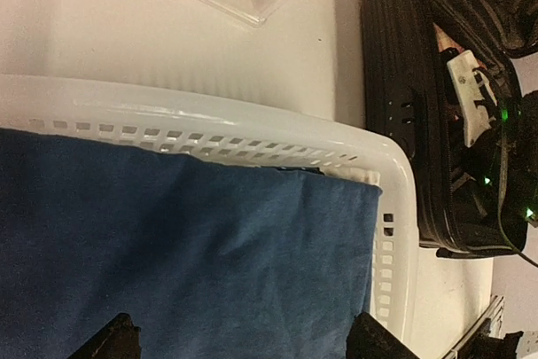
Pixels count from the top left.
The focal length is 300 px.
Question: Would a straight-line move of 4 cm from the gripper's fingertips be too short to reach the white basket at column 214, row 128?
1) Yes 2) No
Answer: 1

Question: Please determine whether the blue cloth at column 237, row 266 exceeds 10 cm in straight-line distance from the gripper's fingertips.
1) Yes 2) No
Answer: 2

